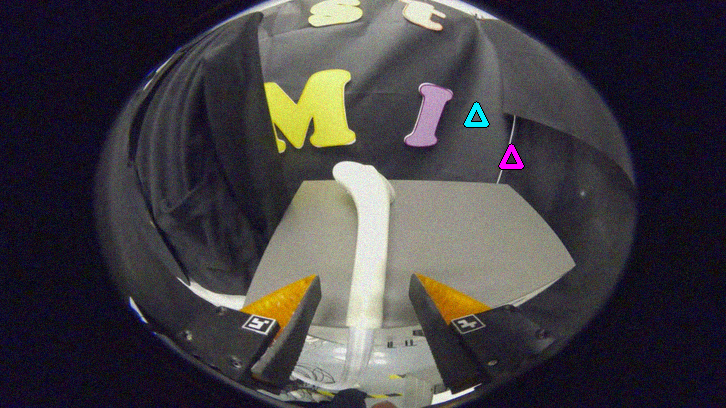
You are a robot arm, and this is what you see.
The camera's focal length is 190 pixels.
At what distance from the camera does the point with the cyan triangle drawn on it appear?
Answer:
around 20.4 in
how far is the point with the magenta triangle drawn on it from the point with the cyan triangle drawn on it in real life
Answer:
around 10.1 in
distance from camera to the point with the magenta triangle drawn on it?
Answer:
around 22.6 in
